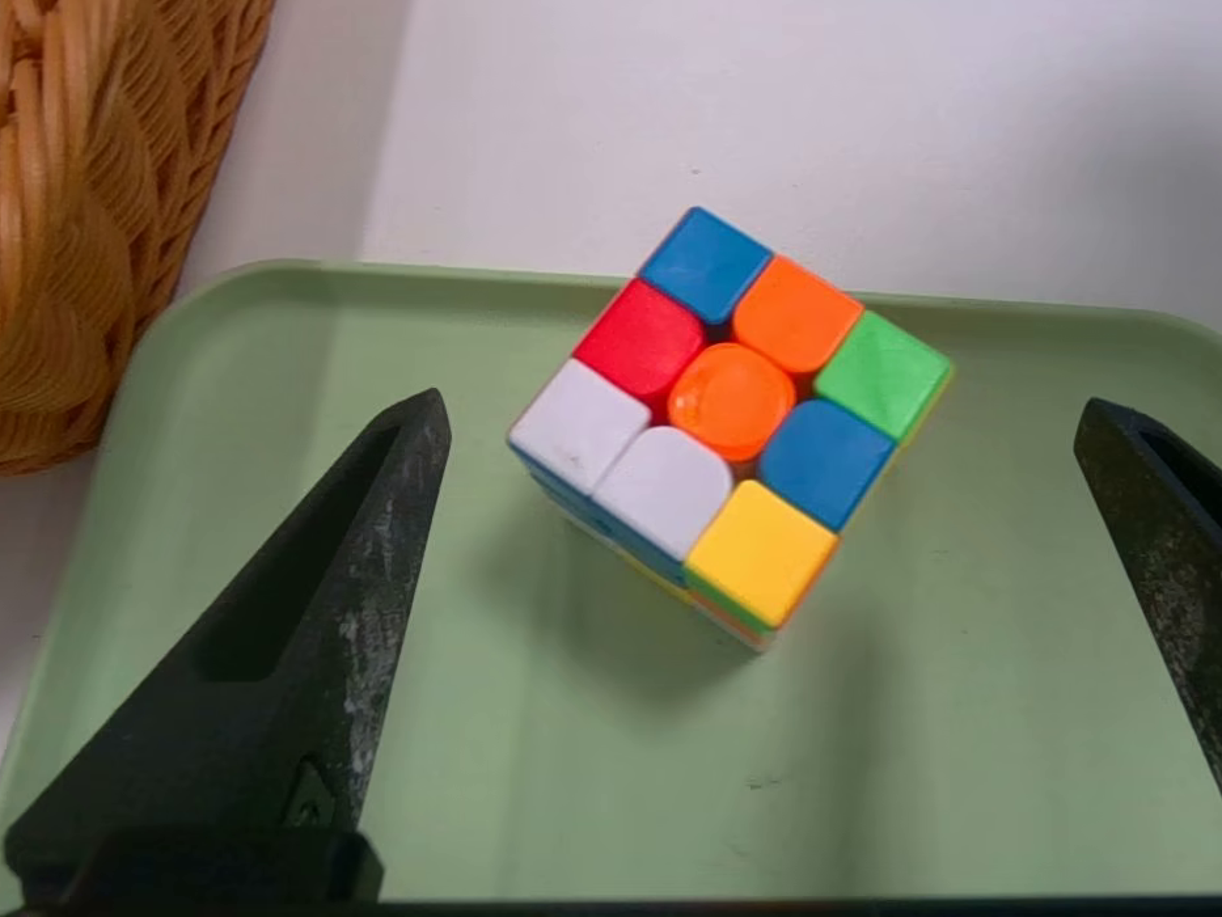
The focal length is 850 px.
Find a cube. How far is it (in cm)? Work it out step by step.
Pixel: (724, 417)
Endpoints: (589, 330), (857, 508)
Size in the image = √((857 - 589)² + (508 - 330)²) = 322 px
Real size ≈ 5.5 cm
Distance = focal length · real size / size in the image = 850 · 5.5 / 322 = 14.5 cm
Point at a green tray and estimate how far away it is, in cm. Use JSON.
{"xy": [944, 751], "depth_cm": 17.7}
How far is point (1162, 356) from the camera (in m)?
0.200
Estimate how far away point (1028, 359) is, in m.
0.203
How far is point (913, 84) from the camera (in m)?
0.231
